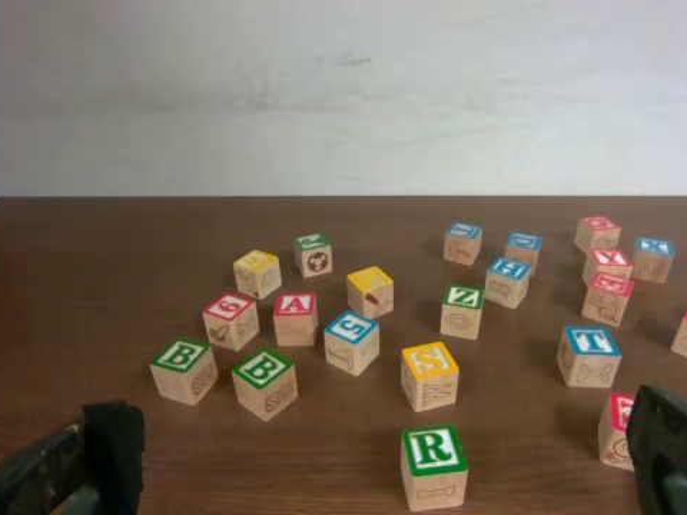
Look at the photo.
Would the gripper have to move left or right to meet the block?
Left.
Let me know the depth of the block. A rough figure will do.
Around 36 centimetres.
